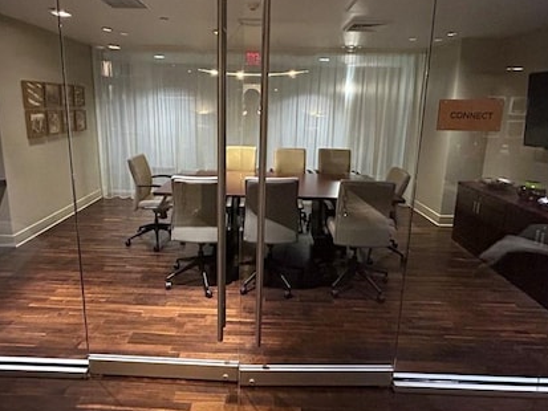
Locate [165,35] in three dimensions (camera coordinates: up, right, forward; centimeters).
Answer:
(182, -117, 315)

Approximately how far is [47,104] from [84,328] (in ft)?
8.84

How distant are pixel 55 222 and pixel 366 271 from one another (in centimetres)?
364

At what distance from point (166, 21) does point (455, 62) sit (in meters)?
2.76

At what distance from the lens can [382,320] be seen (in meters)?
2.63

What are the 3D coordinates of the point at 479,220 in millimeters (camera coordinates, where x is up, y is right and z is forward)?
(-113, 1947, 3286)

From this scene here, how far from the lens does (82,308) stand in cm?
253

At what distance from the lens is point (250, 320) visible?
8.14ft

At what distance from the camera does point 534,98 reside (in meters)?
2.87

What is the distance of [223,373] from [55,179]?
322cm

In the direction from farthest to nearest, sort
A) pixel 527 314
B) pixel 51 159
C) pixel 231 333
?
pixel 51 159, pixel 527 314, pixel 231 333

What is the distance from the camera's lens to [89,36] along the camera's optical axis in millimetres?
3102

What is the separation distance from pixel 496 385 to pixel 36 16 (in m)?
4.81

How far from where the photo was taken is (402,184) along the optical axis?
2928 millimetres

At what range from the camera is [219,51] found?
1382mm

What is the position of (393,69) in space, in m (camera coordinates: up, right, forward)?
(1.28, 1.09, 2.95)

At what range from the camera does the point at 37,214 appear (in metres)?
3.55

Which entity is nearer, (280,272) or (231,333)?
(231,333)

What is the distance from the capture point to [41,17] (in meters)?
2.89

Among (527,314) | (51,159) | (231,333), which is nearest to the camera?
(231,333)

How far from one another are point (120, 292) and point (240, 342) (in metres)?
1.23

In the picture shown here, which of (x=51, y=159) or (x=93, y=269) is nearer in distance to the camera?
(x=93, y=269)

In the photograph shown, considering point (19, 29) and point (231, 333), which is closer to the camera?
point (231, 333)
